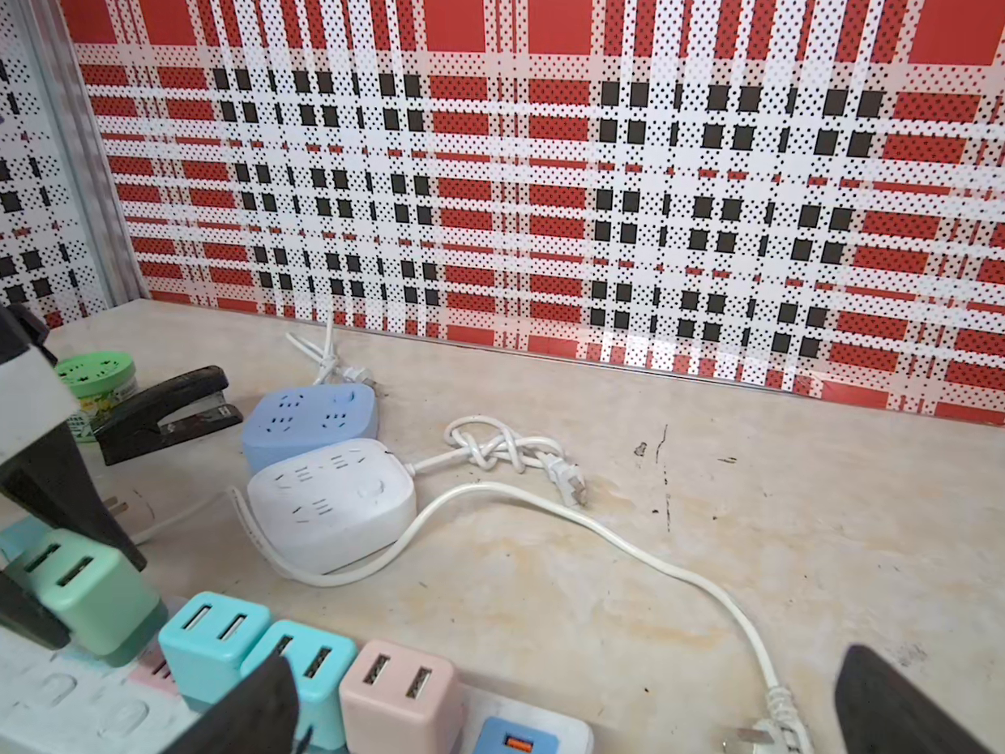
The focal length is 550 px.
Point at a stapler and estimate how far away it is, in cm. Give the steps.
Pixel: (179, 410)
Edge pixels: (154, 386), (174, 443)
Size in the image = sqrt((174 - 154)^2 + (443 - 386)^2) = 60 px
Real size ≈ 4.8 cm
Depth = focal length * real size / size in the image = 550 * 4.8 / 60 = 44.0 cm
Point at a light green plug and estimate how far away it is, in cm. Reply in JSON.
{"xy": [82, 579], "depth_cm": 20.6}
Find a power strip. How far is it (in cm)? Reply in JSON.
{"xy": [82, 717], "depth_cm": 23.7}
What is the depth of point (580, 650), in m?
0.309
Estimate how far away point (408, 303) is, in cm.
74.2
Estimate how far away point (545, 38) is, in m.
0.563
